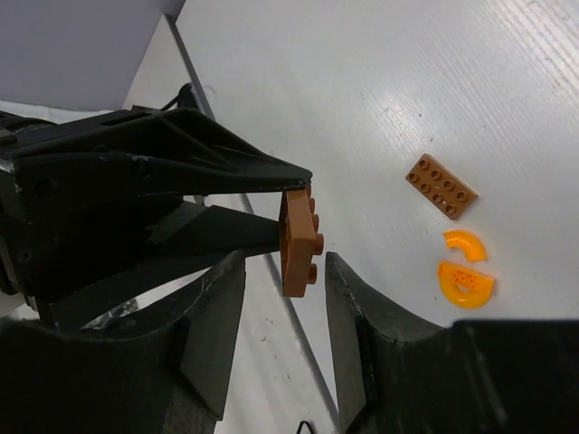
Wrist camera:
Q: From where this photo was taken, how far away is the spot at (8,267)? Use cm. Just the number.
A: 13
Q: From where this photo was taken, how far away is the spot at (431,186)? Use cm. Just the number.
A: 34
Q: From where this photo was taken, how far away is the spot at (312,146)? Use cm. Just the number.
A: 46
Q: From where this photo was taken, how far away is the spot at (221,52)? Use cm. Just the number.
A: 59
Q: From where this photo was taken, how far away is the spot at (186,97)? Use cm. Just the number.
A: 65
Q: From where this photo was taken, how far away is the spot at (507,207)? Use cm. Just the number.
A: 30
